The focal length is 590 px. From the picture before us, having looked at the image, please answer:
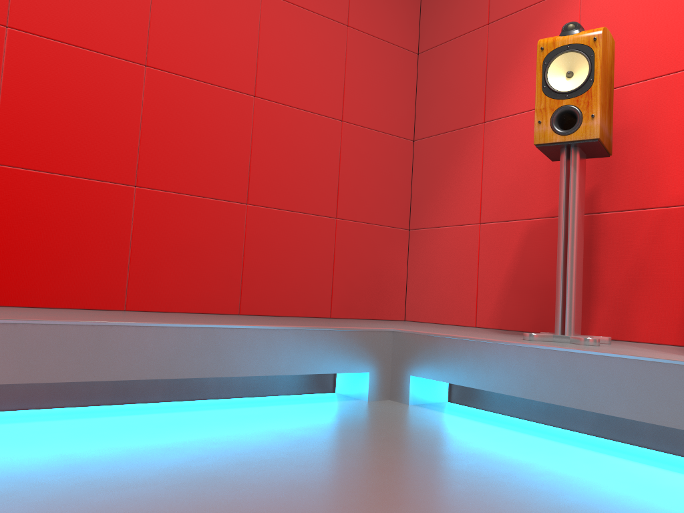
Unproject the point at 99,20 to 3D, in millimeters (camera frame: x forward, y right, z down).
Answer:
(2316, -949, -923)

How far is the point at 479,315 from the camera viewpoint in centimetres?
282

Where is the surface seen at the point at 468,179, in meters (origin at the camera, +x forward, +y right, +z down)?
(2.95, 0.63, -0.38)

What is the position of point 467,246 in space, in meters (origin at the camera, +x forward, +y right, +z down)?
(2.92, 0.62, -0.05)

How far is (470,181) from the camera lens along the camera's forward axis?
9.65 feet

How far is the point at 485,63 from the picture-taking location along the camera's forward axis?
293cm

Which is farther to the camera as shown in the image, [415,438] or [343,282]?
[343,282]

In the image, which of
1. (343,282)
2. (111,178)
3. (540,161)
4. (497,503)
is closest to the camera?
(497,503)

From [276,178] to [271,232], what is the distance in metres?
0.26

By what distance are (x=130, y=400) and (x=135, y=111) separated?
47.6 inches

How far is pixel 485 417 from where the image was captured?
1.87 m

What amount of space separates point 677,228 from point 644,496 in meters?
1.30

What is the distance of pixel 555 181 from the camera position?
2.55 m

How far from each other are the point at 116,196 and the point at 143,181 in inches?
5.0

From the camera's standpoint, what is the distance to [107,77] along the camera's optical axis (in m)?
2.33

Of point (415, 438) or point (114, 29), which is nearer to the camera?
point (415, 438)

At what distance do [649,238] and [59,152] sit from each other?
2.23 meters

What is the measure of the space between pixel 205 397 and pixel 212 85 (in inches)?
54.9

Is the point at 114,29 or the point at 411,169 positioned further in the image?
the point at 411,169

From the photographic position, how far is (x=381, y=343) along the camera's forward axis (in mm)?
2090

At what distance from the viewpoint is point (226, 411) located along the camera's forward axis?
173 cm

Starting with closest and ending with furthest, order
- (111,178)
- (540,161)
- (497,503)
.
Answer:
(497,503) → (111,178) → (540,161)

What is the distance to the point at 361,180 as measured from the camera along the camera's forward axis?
3075 millimetres
